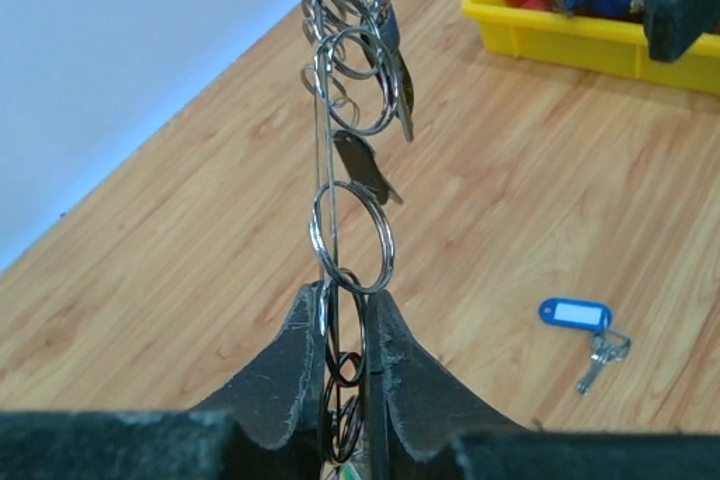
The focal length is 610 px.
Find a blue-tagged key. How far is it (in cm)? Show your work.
Location: (571, 313)
Edges: (540, 308), (610, 319)
Size in pixels = sqrt((610 - 540)^2 + (319 - 308)^2) = 71 px
Real size ≈ 4.7 cm
Depth = focal length * real size / size in pixels = 610 * 4.7 / 71 = 40.4 cm
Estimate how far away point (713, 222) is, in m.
0.434
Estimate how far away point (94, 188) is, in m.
0.732
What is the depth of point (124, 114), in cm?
75.4
